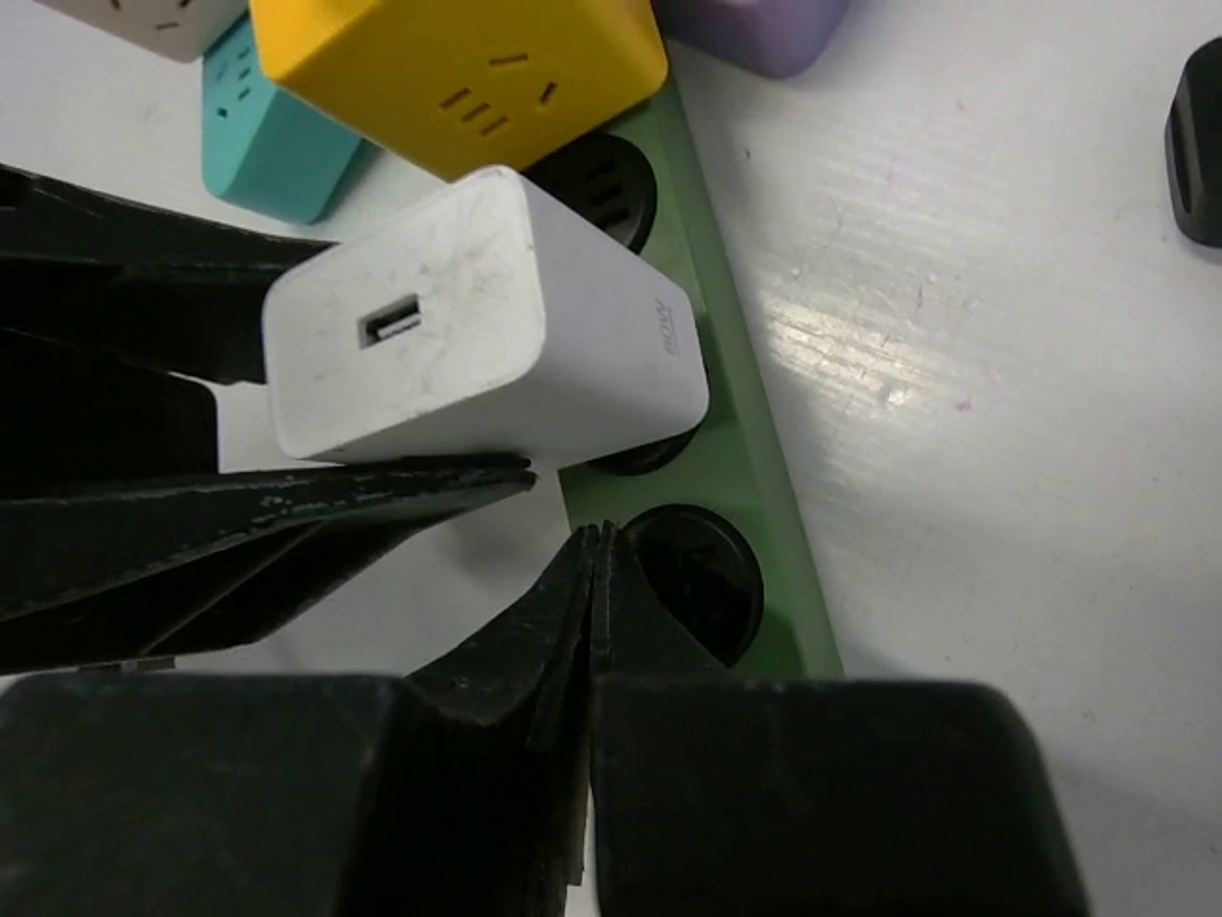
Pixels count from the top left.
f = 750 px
### Wider than 8 cm? I mean the white plug @ (482, 325). (Y/N)
N

### Let me know the depth of the white plug @ (482, 325). Reply in plain English.
I'd estimate 10.3 cm.

### how long is the thing, the white plug @ (482, 325)
Reply in plain English.
close to 7.4 cm

